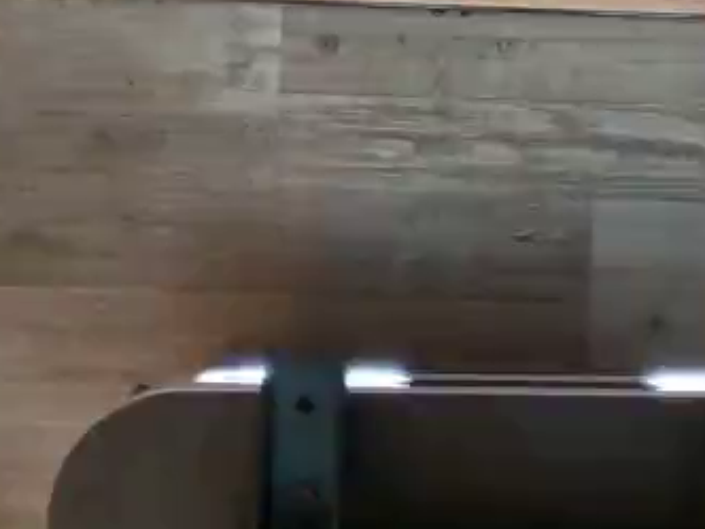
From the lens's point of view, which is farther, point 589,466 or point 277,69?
point 277,69

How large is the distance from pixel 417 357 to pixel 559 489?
0.337m

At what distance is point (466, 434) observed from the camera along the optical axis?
2.223 ft

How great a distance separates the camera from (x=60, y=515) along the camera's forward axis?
0.695m

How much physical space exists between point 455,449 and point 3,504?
0.496 m

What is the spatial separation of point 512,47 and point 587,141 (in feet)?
0.306

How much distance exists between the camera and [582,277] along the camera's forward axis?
0.987 meters

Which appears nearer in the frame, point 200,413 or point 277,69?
point 200,413

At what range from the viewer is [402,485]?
0.681 meters

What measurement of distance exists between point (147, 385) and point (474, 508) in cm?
41.7

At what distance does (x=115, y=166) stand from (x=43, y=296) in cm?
11.6

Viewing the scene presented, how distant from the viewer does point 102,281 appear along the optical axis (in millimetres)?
1025

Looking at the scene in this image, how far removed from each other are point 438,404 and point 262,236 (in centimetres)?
36.4

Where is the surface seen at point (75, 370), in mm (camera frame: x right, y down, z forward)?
(-216, 82, 1031)

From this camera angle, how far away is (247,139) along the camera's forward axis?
1007 millimetres

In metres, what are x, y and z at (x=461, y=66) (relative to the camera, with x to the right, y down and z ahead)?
(0.085, -0.154, 0.989)

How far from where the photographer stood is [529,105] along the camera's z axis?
0.985 meters

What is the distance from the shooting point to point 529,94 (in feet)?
3.230

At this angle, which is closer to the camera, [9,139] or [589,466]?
[589,466]

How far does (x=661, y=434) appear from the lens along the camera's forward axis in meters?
0.668

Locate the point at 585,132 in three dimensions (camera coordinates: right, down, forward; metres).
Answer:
(0.181, -0.102, 0.982)
